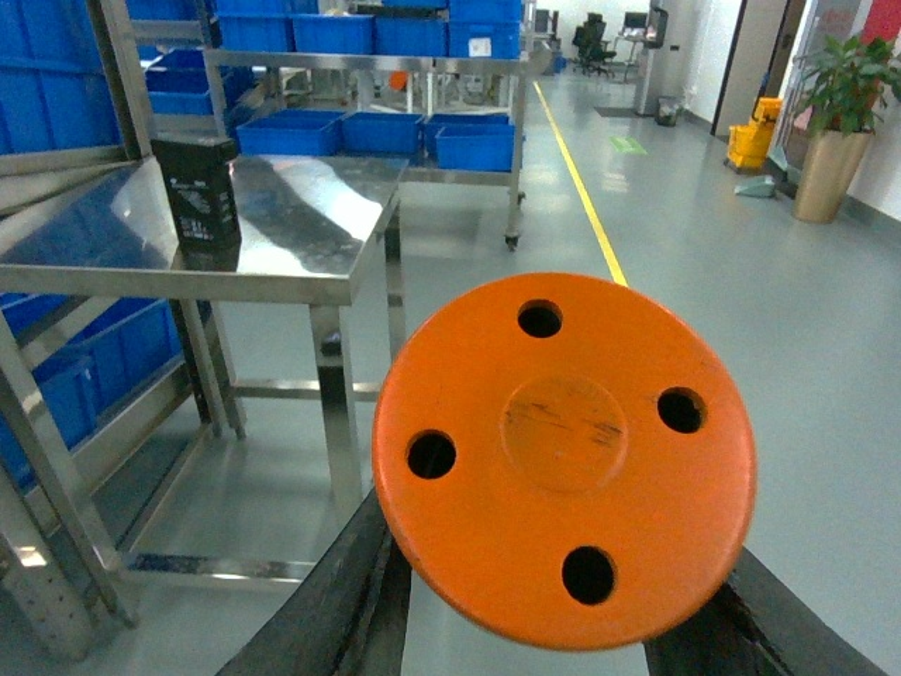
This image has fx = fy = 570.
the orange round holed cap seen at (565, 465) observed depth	0.065 metres.
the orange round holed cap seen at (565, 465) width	0.044 metres.
